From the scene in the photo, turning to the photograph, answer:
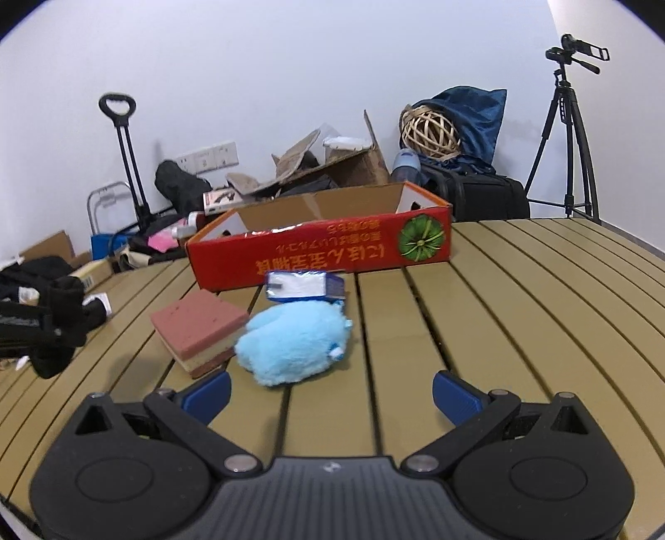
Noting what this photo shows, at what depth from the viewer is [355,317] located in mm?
285

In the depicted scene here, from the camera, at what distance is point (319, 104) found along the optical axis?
908 millimetres

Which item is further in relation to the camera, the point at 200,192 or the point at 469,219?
the point at 200,192

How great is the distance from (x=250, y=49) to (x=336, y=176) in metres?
0.694

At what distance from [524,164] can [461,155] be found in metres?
0.430

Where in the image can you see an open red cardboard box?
(319, 252)

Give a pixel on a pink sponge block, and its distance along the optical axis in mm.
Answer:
[200, 327], 245 mm

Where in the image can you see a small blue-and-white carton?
(304, 286)

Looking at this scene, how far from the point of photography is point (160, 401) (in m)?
0.077

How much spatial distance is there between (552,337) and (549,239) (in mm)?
277

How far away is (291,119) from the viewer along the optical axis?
93.3cm

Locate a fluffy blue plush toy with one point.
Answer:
(296, 342)

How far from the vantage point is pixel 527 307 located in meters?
0.253

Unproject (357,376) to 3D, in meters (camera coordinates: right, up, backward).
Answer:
(0.017, -0.054, -0.215)

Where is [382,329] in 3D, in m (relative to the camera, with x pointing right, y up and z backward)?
(0.043, -0.026, -0.265)

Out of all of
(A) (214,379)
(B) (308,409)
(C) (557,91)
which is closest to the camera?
(A) (214,379)

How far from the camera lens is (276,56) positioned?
2.684ft

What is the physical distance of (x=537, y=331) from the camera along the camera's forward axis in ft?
0.721

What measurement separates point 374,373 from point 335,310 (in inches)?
2.20

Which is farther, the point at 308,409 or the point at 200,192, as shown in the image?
the point at 200,192

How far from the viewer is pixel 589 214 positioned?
2.715 feet
